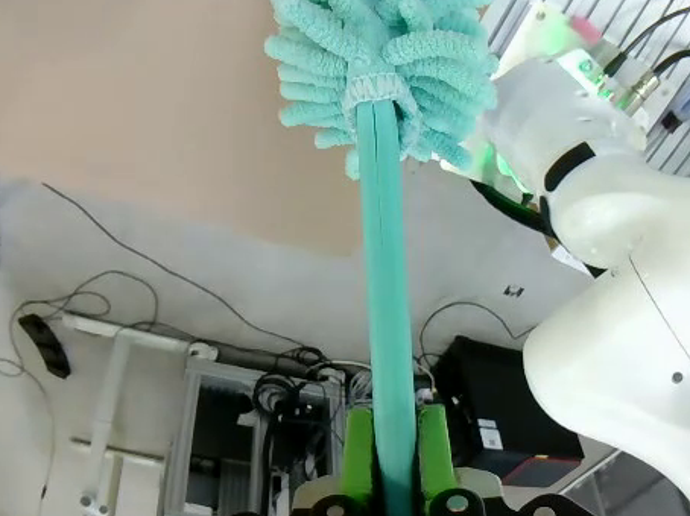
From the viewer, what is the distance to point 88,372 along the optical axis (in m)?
2.071

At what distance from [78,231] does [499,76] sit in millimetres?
1441

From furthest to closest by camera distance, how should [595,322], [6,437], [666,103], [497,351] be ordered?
[6,437] > [497,351] > [666,103] > [595,322]

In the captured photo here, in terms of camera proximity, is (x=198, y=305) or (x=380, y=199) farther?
(x=198, y=305)

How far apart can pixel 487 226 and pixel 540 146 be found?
1.170 metres

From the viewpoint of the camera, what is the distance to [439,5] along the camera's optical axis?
12.9cm

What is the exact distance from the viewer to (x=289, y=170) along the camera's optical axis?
1.707 feet

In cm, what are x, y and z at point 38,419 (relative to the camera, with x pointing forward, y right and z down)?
(231.8, -149.4, 76.8)

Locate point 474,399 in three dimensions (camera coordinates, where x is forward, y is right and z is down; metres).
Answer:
(1.829, 0.448, 0.489)

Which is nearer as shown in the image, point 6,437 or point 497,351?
point 497,351

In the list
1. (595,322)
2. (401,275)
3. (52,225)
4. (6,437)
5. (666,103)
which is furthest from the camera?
(6,437)

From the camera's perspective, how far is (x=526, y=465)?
1792mm

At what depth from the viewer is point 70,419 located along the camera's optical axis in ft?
7.576

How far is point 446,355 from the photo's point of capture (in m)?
2.037

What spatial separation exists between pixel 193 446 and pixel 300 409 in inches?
16.10

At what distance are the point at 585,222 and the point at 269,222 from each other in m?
0.305

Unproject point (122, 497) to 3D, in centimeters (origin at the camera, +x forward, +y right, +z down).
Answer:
(274.9, -127.1, 133.9)

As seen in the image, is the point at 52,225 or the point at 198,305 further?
the point at 198,305

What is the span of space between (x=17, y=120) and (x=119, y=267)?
1.339 metres

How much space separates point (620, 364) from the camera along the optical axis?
0.350 metres

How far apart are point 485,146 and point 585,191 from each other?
235 millimetres

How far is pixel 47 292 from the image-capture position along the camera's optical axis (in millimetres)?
1776

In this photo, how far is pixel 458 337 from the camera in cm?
199.8
